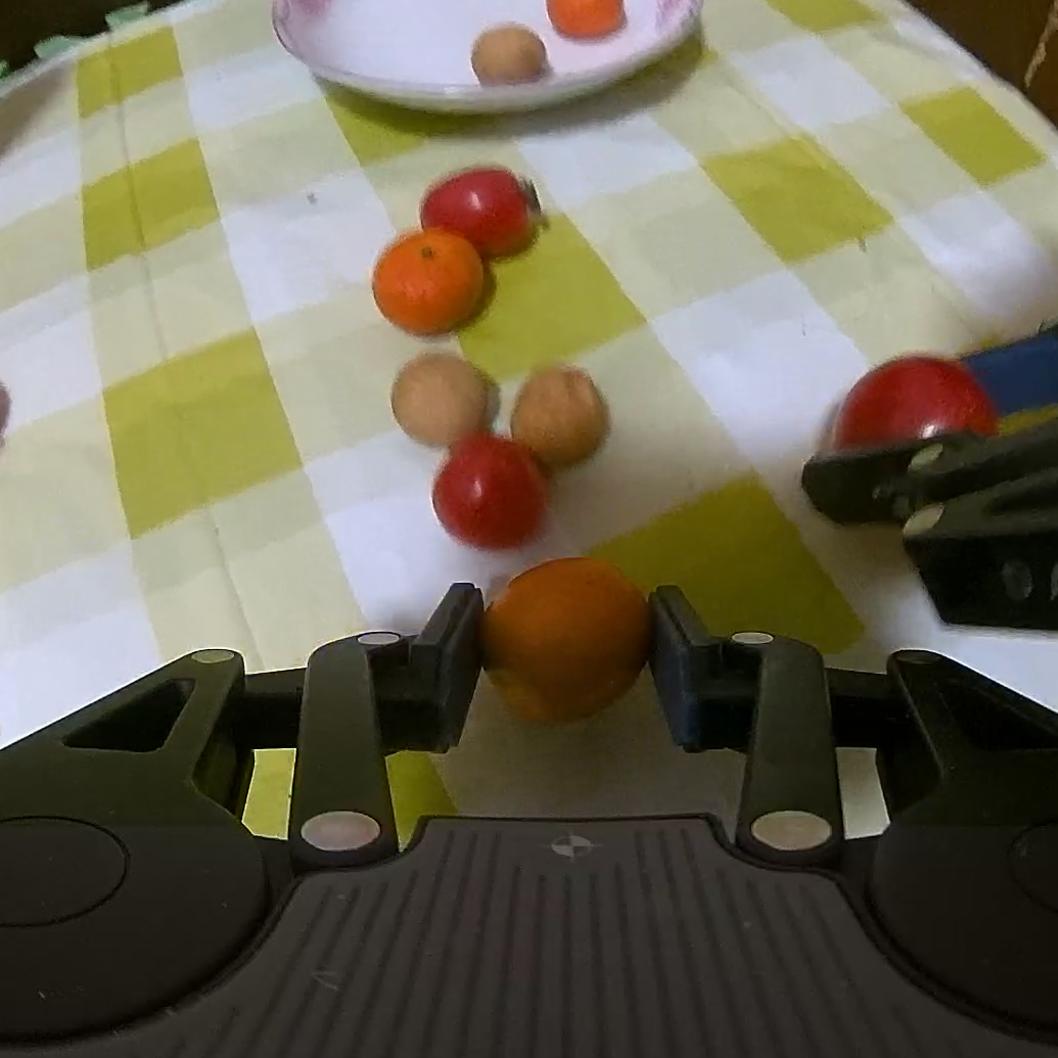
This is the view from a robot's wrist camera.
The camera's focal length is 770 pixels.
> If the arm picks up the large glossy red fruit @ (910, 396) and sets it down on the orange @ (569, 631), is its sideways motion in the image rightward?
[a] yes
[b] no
b
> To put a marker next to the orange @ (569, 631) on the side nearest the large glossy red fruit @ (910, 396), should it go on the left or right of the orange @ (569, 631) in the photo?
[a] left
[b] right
b
